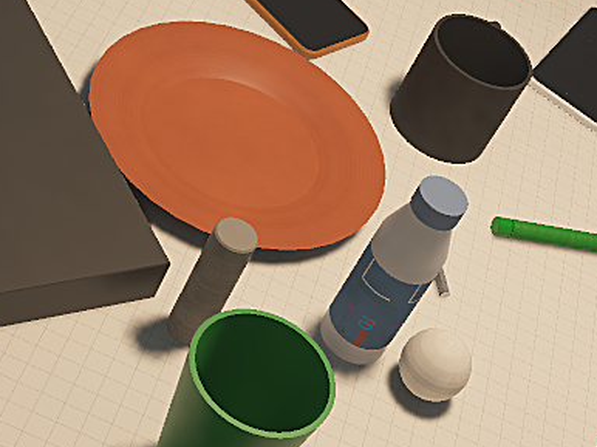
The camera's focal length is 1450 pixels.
What's the camera's distance to the phone located at (593,68)?
Answer:
The range from the camera to the phone located at (593,68) is 1188 mm.
What's the camera's distance to the plate located at (237,133)?
Answer:
The range from the camera to the plate located at (237,133) is 972 mm.
What's the camera's distance to the ball located at (435,364)?
Answer:
The range from the camera to the ball located at (435,364) is 852 mm.
